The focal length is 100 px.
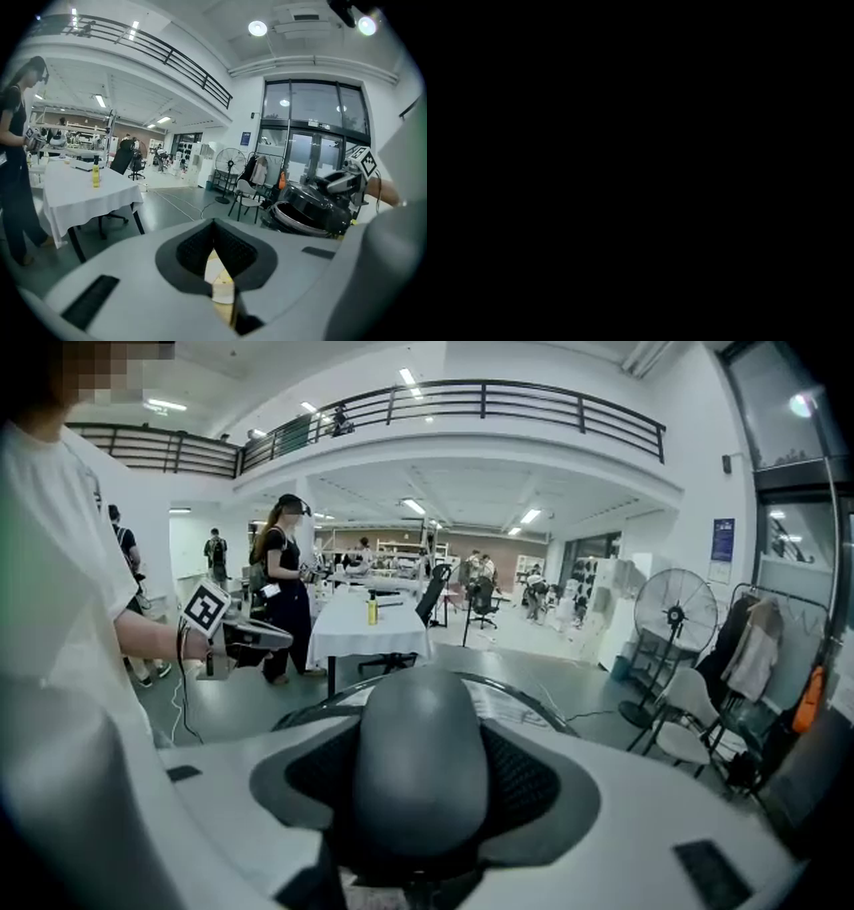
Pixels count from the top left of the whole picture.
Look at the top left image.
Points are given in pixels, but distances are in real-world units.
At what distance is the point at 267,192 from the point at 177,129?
528.2 centimetres

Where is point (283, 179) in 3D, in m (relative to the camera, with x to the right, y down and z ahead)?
(1.753, 0.215, 2.199)

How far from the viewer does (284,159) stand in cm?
250.7

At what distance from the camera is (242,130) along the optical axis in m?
3.140

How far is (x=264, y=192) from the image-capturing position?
2.886 meters

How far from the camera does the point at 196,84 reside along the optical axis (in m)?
2.295

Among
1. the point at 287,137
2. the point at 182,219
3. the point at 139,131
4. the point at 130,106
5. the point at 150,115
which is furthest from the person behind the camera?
the point at 139,131

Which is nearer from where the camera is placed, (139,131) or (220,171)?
(220,171)

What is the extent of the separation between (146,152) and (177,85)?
4165 millimetres

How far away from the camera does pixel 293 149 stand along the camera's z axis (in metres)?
2.379

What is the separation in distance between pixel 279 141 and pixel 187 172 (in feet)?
11.652

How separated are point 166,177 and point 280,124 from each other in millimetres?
4777

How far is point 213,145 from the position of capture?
354.4cm

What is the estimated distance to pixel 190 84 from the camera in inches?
77.57

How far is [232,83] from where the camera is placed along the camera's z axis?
3362mm

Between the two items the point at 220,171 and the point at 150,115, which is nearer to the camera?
the point at 220,171

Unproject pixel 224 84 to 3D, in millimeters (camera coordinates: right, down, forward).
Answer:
(479, -3280, 3098)
